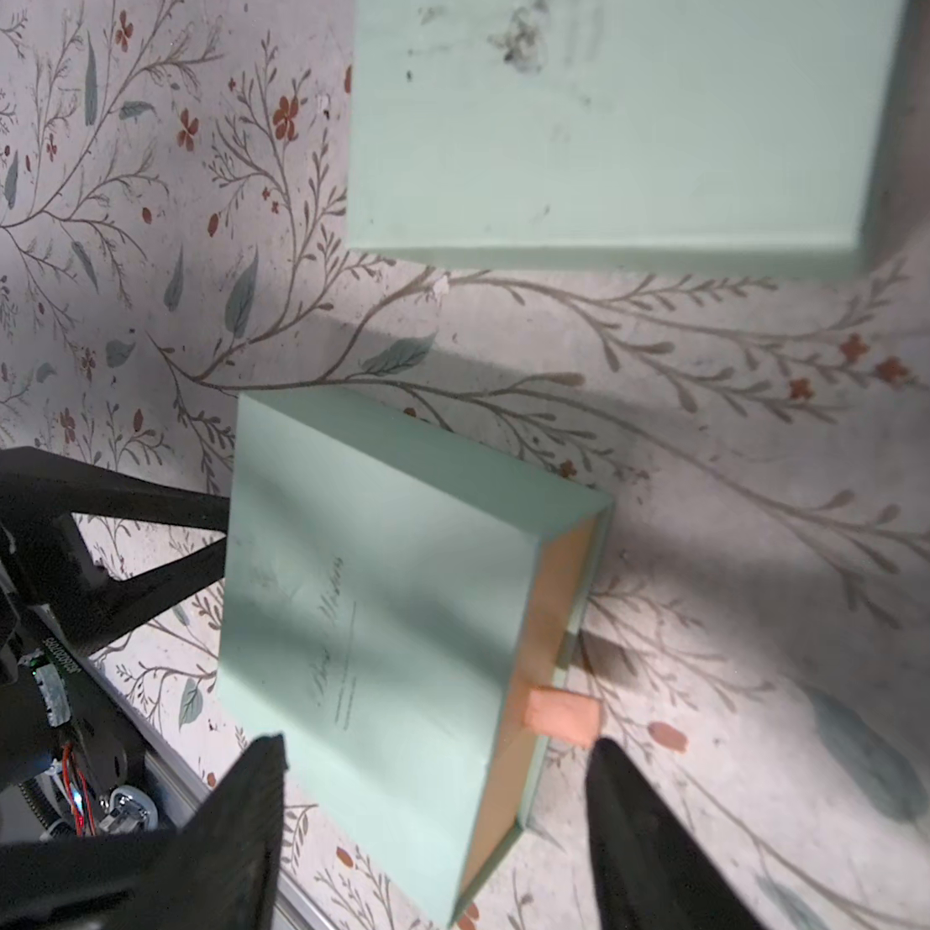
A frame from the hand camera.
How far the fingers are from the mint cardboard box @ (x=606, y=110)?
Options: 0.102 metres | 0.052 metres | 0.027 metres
0.102 metres
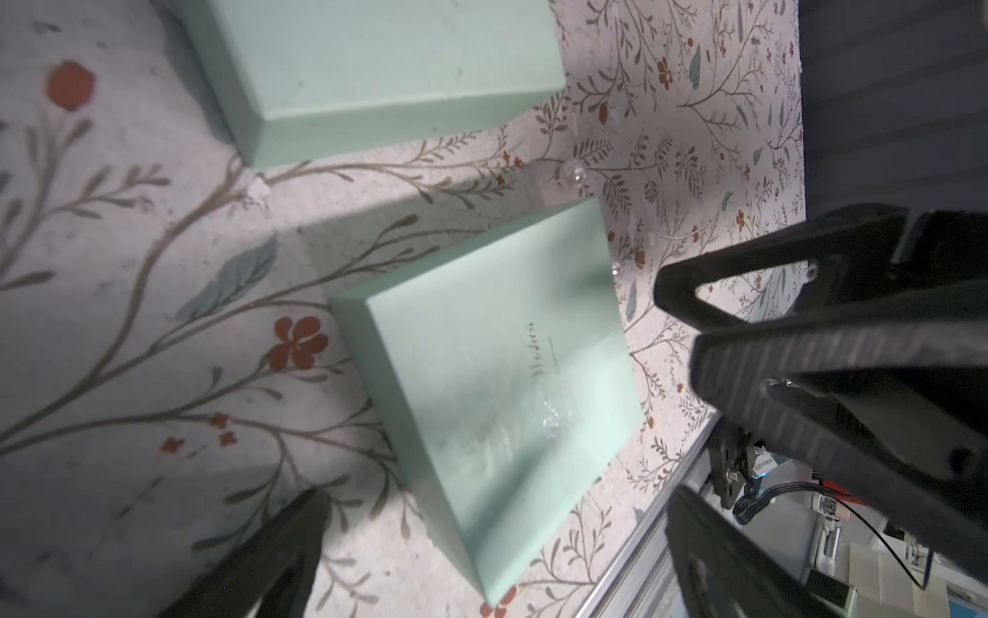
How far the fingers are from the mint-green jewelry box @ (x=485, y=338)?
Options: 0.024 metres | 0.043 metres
0.043 metres
